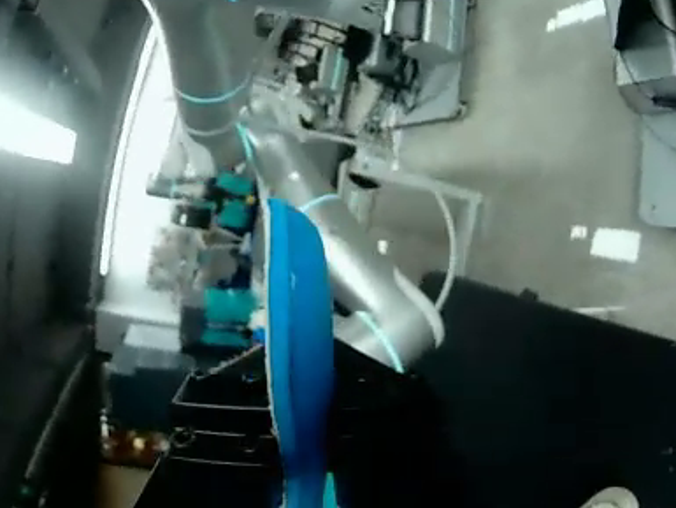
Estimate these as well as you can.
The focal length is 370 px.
From where the camera stands, is the surface at 548,398 or the surface at 559,160 closer?
A. the surface at 559,160
B. the surface at 548,398
B
i need the depth for the surface at 362,136
A. 2.68 m
B. 4.22 m
A
Checking: how far is the surface at 74,6 from my camera right now?
A. 11.70 m
B. 5.32 m
C. 2.42 m
C
Please estimate how far the surface at 76,329 lies from the surface at 74,6.
A. 4.35 m
B. 7.59 m
A
How far is the surface at 28,445 from where the picture was taken?
A. 4.12 m
B. 2.33 m
B
